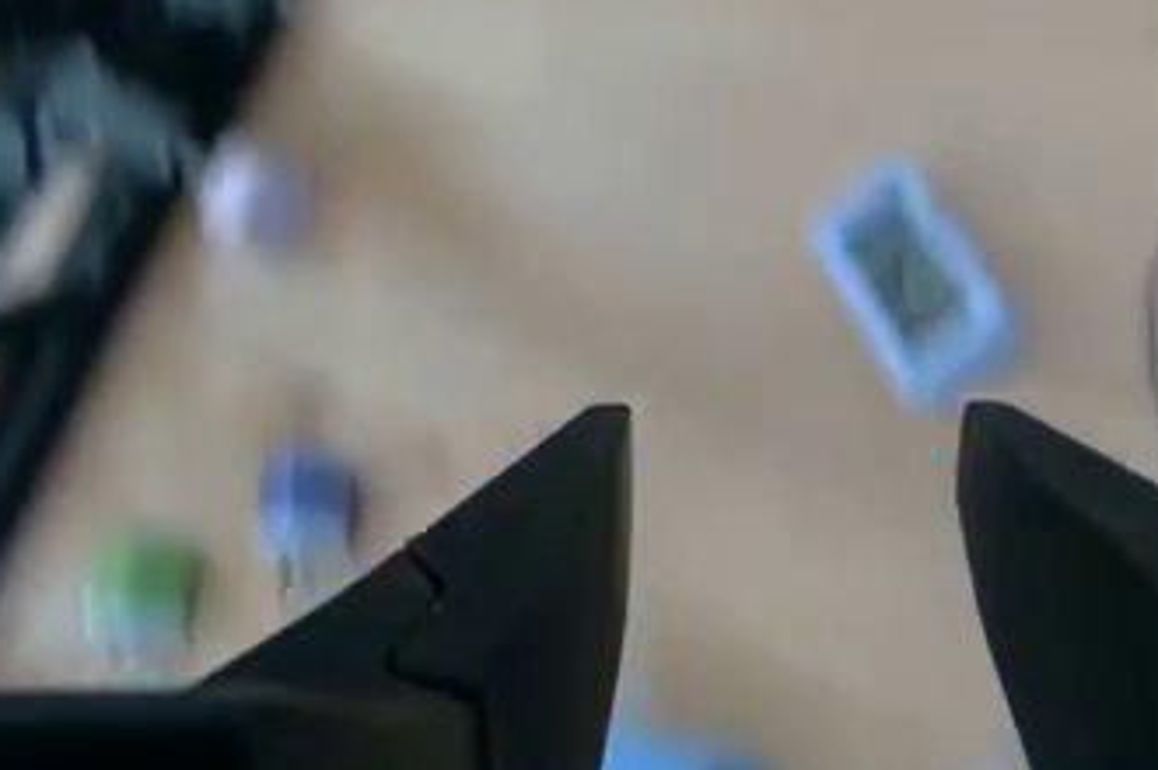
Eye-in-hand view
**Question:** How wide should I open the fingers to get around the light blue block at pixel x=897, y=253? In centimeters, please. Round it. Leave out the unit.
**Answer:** 4

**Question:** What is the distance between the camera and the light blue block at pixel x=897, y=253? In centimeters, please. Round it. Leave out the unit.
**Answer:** 32

